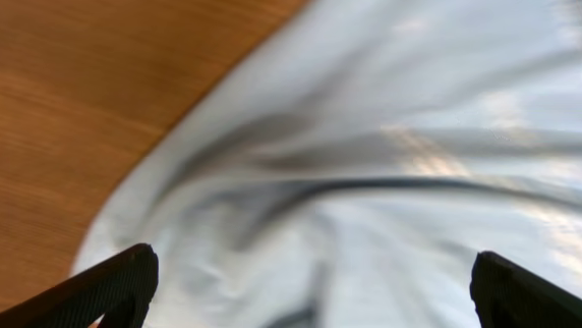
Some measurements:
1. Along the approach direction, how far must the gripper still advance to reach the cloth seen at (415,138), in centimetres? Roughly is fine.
11 cm
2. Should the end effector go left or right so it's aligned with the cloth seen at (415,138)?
Right
